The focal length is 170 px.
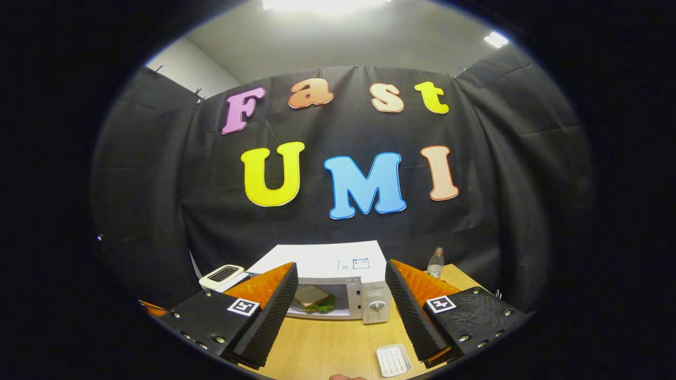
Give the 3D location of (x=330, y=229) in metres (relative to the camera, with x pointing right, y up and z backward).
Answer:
(-0.041, -0.181, -0.723)

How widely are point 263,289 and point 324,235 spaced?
64.4 centimetres

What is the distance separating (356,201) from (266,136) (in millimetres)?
542

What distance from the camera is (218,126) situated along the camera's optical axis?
0.684m

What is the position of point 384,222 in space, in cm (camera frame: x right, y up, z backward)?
(20.0, -14.9, -72.3)

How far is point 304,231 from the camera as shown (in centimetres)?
71.1

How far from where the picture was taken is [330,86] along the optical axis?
717 millimetres

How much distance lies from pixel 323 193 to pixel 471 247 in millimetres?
853

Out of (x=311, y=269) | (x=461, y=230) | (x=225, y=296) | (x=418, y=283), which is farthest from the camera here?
(x=461, y=230)

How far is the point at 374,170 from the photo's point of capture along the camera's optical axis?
0.732 metres

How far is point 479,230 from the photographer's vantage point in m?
0.660

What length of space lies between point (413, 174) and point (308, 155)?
48.9 centimetres

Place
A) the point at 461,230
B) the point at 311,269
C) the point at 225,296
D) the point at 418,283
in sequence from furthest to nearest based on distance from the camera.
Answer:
the point at 461,230, the point at 311,269, the point at 418,283, the point at 225,296

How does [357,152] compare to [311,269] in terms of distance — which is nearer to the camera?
[311,269]

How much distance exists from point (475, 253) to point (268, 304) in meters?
1.028

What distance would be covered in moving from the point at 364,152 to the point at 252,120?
1.959 ft

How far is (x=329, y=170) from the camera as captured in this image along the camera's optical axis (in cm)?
72.6

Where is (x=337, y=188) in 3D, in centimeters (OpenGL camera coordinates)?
(-0.9, 2.3, -72.7)

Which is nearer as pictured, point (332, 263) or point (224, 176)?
point (332, 263)

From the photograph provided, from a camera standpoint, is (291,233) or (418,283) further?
(291,233)

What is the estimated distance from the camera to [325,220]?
72.3cm

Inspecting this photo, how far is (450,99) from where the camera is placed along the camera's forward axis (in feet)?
2.334

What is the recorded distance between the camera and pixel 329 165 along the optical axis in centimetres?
72.5
